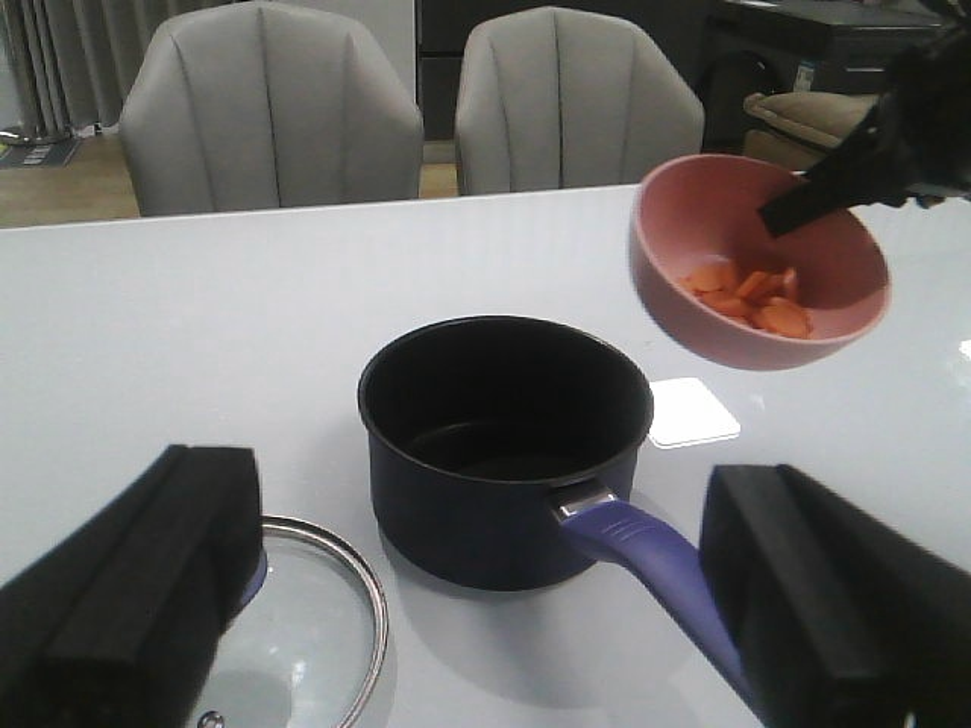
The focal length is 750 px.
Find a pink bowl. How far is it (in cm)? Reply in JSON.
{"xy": [695, 208], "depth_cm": 42.4}
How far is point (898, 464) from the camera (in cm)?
51.4
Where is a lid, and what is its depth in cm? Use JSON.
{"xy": [301, 652], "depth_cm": 37.9}
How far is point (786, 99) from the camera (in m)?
1.687
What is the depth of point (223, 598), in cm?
9.8
